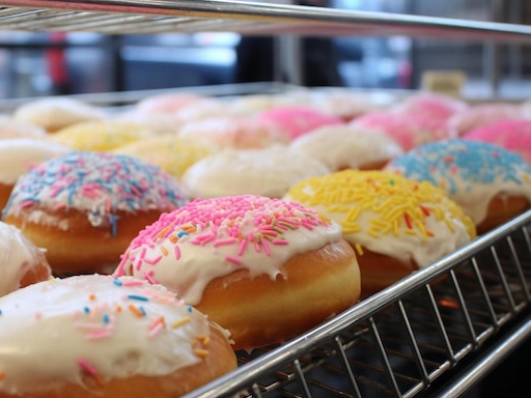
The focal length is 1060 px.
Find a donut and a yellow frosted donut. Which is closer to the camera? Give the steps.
Donut: pixel (250, 265), depth ≈ 41.7 cm
Yellow frosted donut: pixel (387, 220), depth ≈ 49.1 cm
Comparison: 41.7 < 49.1
Closer to the camera: donut
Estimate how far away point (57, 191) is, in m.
0.51
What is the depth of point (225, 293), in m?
0.41
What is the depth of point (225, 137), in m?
0.73
